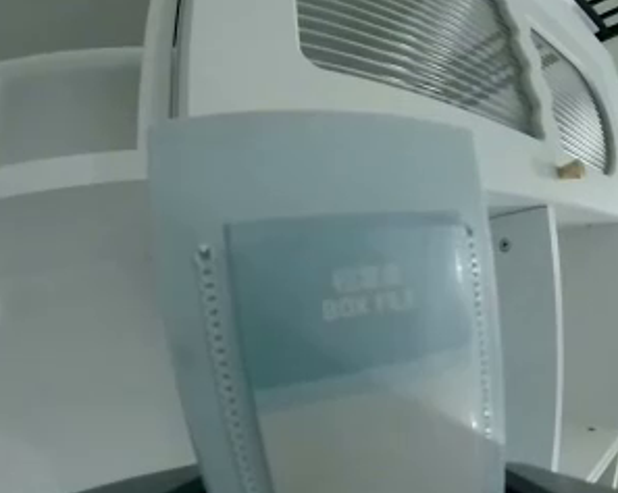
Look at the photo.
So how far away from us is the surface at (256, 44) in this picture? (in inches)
6.6
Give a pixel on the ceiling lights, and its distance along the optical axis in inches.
Ceiling lights not found.
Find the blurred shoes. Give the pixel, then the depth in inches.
Blurred shoes not found.
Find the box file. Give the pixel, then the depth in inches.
(356, 406), 2.7 inches
